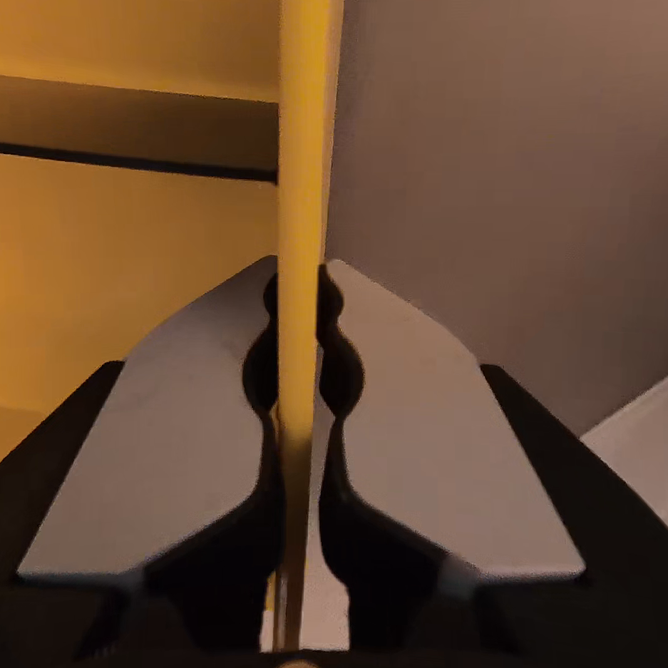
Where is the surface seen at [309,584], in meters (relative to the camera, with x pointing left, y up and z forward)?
(0.013, -0.122, 0.291)

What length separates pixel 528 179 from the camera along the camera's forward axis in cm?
17.6

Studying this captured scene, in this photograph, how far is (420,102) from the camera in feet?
0.550

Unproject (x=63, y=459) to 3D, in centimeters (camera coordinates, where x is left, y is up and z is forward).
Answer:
(3.7, -1.7, 7.8)

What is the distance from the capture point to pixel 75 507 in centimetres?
7.2

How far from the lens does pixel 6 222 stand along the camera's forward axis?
18.4 cm

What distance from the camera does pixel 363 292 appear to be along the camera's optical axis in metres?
0.115

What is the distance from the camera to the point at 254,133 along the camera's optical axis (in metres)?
0.132

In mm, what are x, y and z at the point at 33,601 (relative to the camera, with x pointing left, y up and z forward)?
(33, -28, 62)

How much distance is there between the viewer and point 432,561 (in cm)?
6.8

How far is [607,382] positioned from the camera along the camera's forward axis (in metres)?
0.210

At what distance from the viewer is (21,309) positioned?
0.201m
